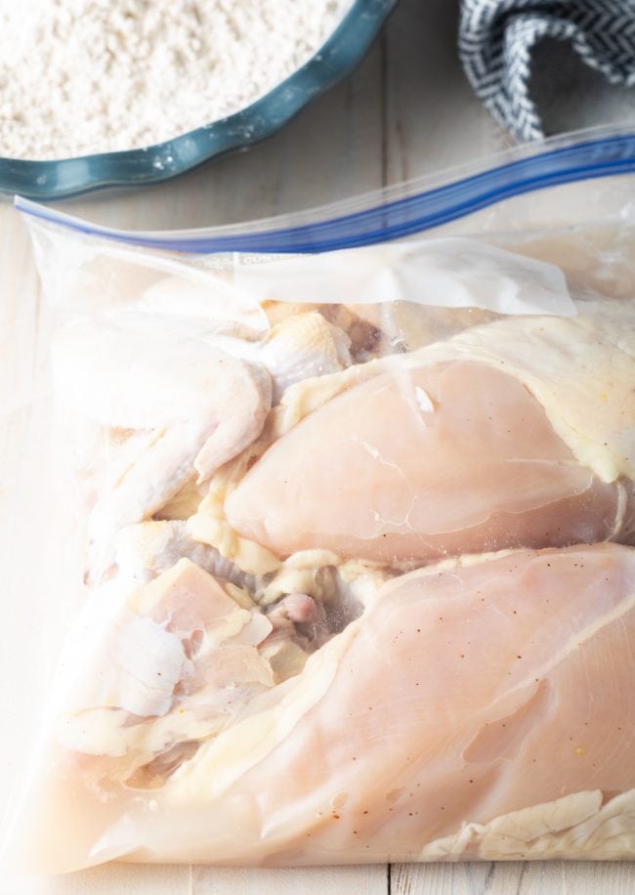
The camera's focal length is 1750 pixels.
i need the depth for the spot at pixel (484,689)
Roughly 0.604 m.
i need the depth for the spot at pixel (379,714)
Roughly 0.603 m.
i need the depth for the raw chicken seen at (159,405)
Roughly 0.642 m.
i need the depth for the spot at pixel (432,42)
Roughly 0.901 m.
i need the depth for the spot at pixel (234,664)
Roughly 0.608 m.
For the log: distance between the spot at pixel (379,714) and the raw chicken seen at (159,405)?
About 0.139 m.
